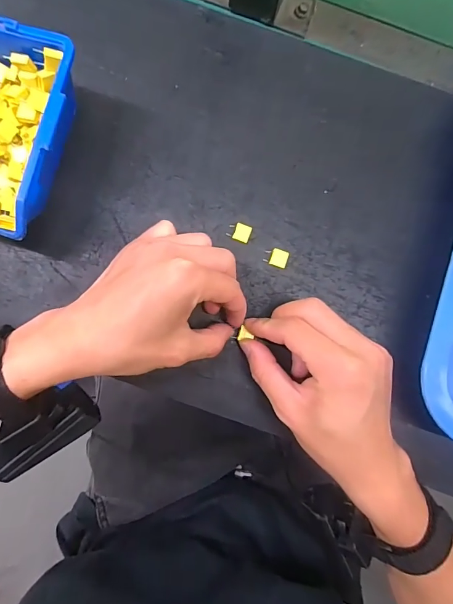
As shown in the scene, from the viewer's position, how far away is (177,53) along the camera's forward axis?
0.301 metres

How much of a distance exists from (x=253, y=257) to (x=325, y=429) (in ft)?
0.448

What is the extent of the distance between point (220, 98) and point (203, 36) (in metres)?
0.055

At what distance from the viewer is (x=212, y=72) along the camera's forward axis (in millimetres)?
301

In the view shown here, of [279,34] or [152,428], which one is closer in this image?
[279,34]

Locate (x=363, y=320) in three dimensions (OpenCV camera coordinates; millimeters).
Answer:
(108, 13, 312)

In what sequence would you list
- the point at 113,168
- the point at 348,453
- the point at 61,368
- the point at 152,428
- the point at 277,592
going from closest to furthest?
the point at 61,368, the point at 348,453, the point at 113,168, the point at 277,592, the point at 152,428

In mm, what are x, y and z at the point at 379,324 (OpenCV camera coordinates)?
(121, 17, 314)

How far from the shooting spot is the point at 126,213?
29.3cm

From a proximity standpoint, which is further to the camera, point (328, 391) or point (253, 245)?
point (253, 245)

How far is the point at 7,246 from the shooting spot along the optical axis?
0.919 ft

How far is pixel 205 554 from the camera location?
1.320 feet

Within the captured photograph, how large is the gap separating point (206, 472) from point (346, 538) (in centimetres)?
18.9

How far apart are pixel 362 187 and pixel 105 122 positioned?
0.218 m

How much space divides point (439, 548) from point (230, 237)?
26.7 centimetres

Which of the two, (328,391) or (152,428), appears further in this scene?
(152,428)

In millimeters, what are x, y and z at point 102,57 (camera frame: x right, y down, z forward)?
(-104, -203, 294)

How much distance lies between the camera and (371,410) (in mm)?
246

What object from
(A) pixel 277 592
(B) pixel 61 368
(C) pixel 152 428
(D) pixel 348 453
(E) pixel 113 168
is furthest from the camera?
(C) pixel 152 428

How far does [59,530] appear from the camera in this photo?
1.566 ft

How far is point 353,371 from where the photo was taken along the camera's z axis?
236 mm

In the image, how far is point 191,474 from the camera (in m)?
0.441
